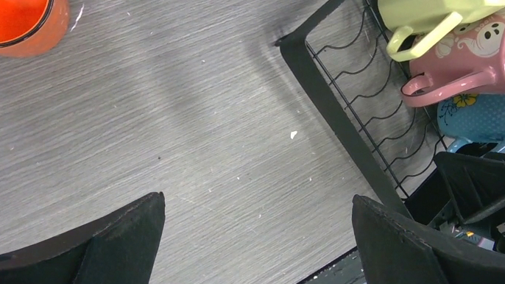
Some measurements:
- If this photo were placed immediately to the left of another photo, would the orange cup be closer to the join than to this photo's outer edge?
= no
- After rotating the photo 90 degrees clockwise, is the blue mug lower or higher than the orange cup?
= lower
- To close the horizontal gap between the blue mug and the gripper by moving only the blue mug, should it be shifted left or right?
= left
